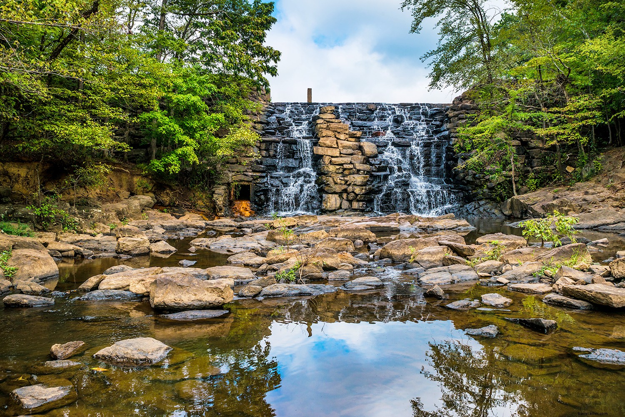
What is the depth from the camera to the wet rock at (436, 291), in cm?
517.6
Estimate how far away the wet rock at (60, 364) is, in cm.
306.2
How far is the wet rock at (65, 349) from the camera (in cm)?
328.9
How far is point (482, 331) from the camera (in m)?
3.775
